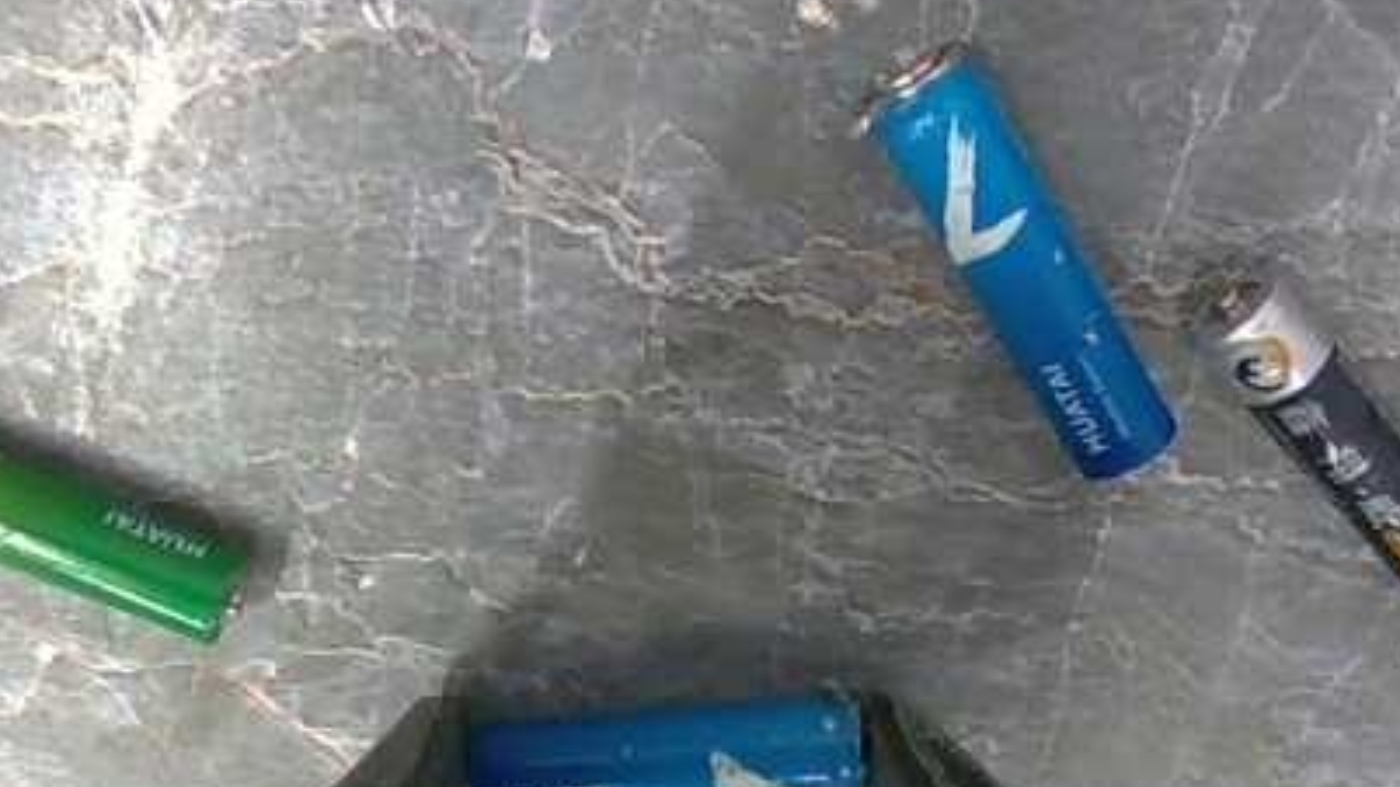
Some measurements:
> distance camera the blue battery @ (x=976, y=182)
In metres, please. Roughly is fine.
0.12 m
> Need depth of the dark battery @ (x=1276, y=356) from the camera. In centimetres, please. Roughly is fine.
12 cm
